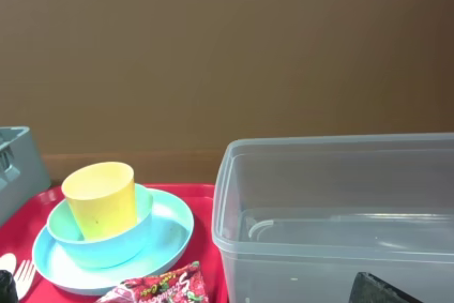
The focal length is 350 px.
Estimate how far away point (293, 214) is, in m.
0.405
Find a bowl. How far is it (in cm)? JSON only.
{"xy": [99, 253], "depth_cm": 34.6}
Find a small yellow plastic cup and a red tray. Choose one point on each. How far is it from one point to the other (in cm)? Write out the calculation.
Small yellow plastic cup: pixel (99, 184), depth ≈ 35.2 cm
Red tray: pixel (47, 301), depth ≈ 34.0 cm
Offset in the image plane ≈ 12.4 cm
Depth offset = 35.2 - 34.0 = 1.2 cm
Distance = √(offset in the image plane² + depth offset²) = √(12.4² + 1.2²) = 12.5 cm
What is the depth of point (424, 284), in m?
0.219
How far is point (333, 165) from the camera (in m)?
0.373
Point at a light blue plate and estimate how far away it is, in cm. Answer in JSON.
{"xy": [82, 281], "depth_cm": 34.7}
